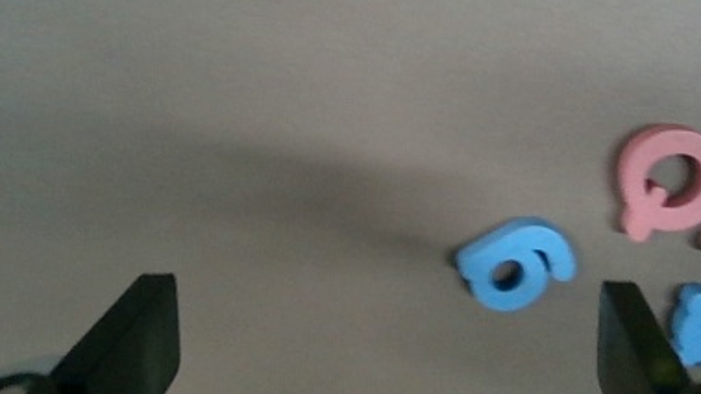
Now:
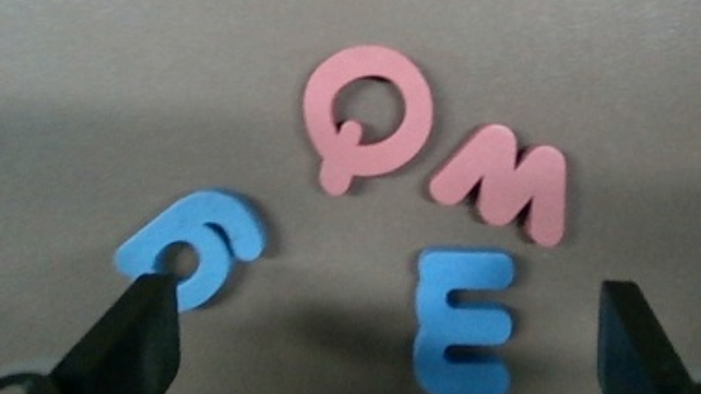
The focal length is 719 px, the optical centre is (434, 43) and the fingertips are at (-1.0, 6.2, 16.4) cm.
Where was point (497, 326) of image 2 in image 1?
out of view
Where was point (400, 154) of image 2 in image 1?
[692, 218]
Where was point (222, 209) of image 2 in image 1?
[548, 241]
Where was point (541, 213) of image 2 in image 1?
out of view
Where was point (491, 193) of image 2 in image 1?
out of view
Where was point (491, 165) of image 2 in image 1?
out of view
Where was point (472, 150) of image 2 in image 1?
out of view
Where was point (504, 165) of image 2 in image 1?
out of view
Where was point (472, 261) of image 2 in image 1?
out of view
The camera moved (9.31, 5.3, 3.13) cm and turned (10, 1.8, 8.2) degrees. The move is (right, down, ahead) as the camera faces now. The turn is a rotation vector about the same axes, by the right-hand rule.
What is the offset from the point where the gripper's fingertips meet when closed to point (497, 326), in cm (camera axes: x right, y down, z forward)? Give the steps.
Match in image 1: out of view, so can't triangulate
Estimated depth ~ 17.9 cm
Right of the camera = (x - centre x) * depth / focal length = (497 - 434) * 17.9 / 719 = 1.6 cm
Down from the camera = (y - centre y) * depth / focal length = (326 - 43) * 17.9 / 719 = 7.0 cm
From the fingertips = (right, down, depth) - fingertips = (1.6, 7.0, 17.9) - (-1.0, 6.2, 16.4) = (2.6, 0.8, 1.5) cm
Is that point where the fingertips would close? maybe
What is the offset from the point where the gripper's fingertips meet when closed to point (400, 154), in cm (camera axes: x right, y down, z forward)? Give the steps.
Match in image 1: (692, 218)
Lens distortion: small
Without the rotation = (692, 218) rotated by (-10, -1.8, -8.2) degrees = (713, 315)
Disparity in x = 713 - 400 = 313 px
Pixels from centre = 713 - 434 = 279 px
Depth = (focal length * move right - pixels from centre * move ahead) / disparity = (719 * 9.31 - 279 * 3.13) / 313 = (6693.89 - 873.27) / 313 = 5820.62 / 313 = 18.6 cm
Right of the camera = (x - centre x) * depth / focal length = (400 - 434) * 18.6 / 719 = -0.9 cm
Down from the camera = (y - centre y) * depth / focal length = (154 - 43) * 18.6 / 719 = 2.9 cm
From the fingertips = (right, down, depth) - fingertips = (-0.9, 2.9, 18.6) - (-1.0, 6.2, 16.4) = (0.1, -3.3, 2.2) cm
Is that point where the fingertips would close? no
